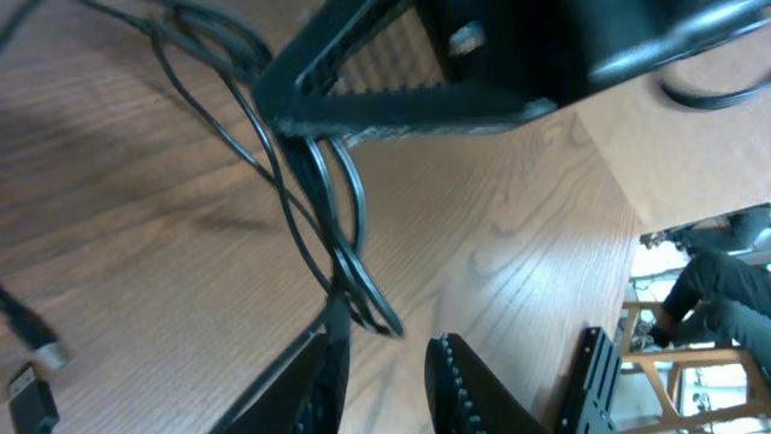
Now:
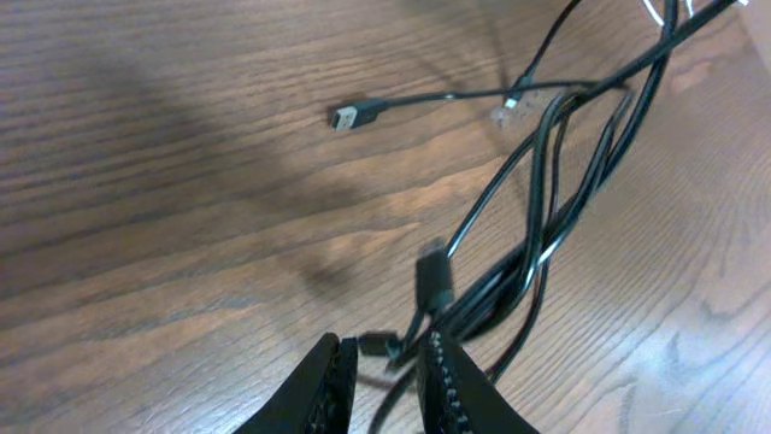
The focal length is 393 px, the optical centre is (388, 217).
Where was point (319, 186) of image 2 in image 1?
[127, 182]
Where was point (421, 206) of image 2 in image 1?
[231, 186]
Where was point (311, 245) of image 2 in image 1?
[127, 233]
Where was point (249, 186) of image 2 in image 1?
[52, 192]
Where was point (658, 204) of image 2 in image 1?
[449, 155]
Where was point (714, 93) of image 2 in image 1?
hidden
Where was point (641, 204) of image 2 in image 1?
[434, 157]
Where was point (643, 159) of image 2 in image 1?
hidden
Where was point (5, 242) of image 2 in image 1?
out of view
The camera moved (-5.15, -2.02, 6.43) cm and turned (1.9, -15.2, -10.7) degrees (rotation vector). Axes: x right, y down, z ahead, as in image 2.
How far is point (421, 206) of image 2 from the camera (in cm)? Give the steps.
In image 1: (231, 186)
Lens distortion: small
With the camera's turn undone = (231, 186) rotated by (-1.9, 15.2, 10.7) degrees = (349, 183)
Shift in x = 349 - 421 = -72 px
Pixels from centre = 349 - 388 = -39 px
Depth = (focal length · move right - pixels from centre · move ahead) / shift = (393 · (-5.15) - (-39) · 6.43) / (-72) = (-2023.95 - (-250.77)) / (-72) = -1773.18 / (-72) = 24.6 cm
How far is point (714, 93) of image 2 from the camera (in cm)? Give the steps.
In image 1: hidden, so can't triangulate
Depth ≈ 46.6 cm
